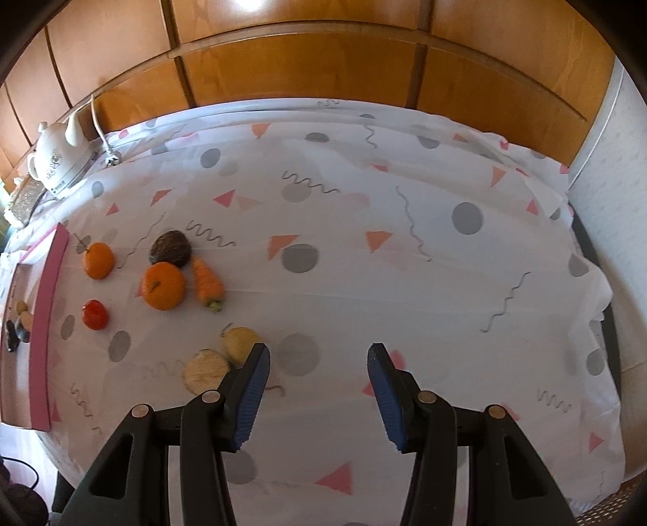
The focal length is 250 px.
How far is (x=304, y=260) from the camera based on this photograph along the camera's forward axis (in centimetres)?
20.4

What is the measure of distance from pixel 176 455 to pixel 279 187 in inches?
10.54

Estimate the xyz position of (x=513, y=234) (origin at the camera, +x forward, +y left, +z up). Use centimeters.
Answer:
(17.4, -17.9, 4.4)

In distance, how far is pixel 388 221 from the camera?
0.222 metres

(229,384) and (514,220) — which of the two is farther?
(514,220)

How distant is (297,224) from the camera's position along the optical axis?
22.4 cm

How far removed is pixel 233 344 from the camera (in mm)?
153

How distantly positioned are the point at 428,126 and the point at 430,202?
0.662ft

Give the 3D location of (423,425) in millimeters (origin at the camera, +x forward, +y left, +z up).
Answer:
(63, -33, -44)

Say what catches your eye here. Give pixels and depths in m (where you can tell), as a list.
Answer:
- carrot (207, 283): 0.181 m
- patterned cloth (404, 283): 0.191 m
- dark fruit (170, 248): 0.192 m
- red fruit (95, 314)
- yellowish fruit (241, 344): 0.154 m

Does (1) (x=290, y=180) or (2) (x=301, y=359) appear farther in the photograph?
(1) (x=290, y=180)

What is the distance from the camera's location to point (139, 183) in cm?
26.7

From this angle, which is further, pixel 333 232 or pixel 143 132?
pixel 143 132

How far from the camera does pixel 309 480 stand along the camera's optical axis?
0.407 ft

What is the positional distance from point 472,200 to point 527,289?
0.335 ft

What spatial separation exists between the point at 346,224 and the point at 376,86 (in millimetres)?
263

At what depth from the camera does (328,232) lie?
0.715ft

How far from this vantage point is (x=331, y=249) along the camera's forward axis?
209 millimetres
